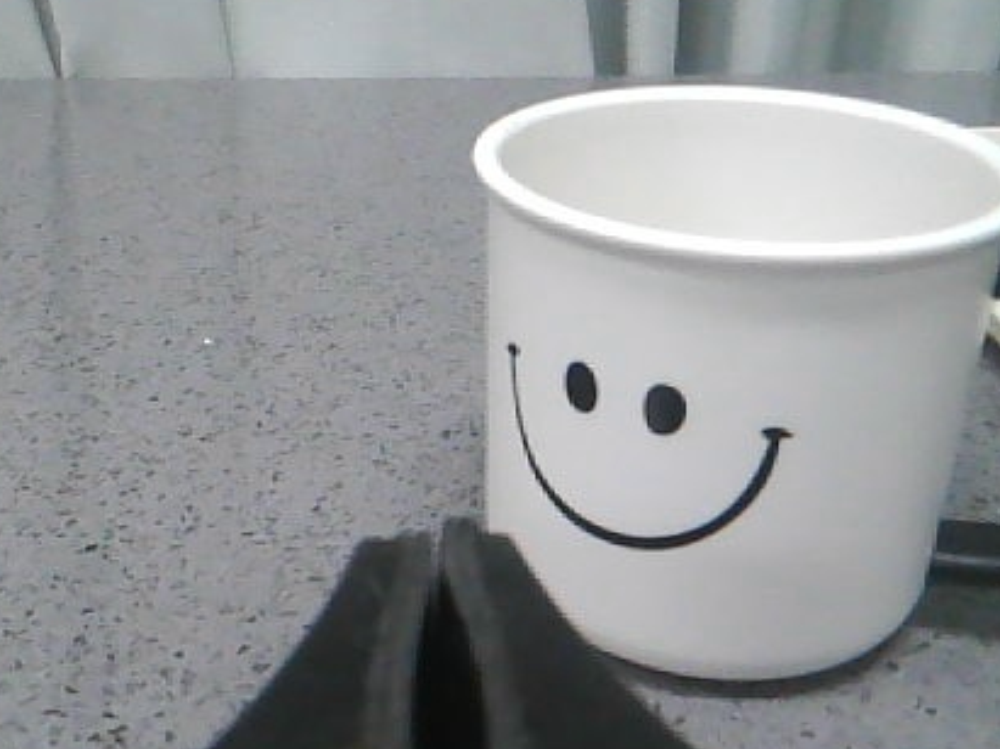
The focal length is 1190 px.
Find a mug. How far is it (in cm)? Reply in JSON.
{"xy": [748, 280], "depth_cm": 17.2}
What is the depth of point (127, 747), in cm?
20.3
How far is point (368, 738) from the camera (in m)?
0.08
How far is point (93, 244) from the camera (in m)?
0.41
